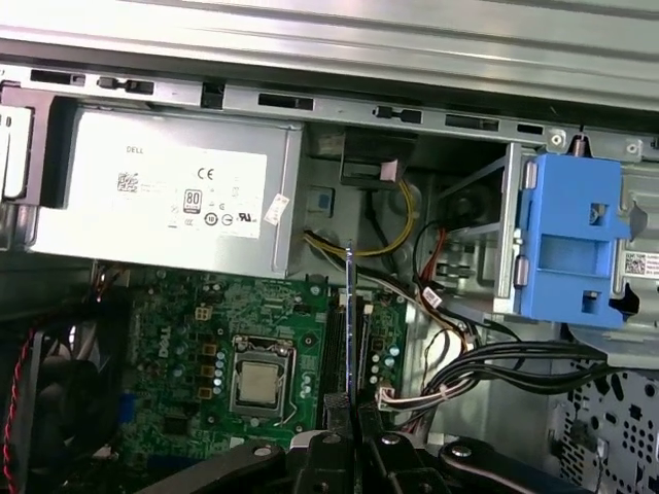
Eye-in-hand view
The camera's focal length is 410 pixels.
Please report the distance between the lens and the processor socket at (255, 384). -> 33.9 centimeters
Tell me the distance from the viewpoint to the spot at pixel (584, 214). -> 19.5 centimeters
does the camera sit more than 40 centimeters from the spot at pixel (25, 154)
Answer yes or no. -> No
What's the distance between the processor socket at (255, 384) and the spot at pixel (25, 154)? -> 23.0 centimeters
